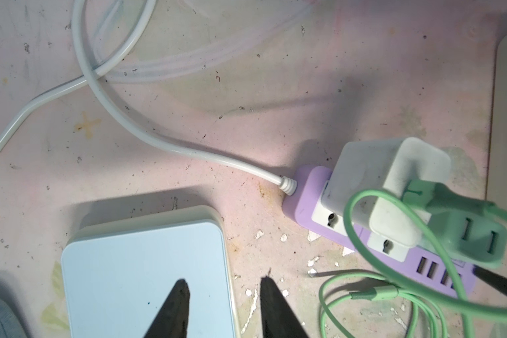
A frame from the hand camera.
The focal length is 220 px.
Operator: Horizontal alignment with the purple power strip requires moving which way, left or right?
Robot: right
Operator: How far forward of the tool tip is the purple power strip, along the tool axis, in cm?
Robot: 8.6 cm
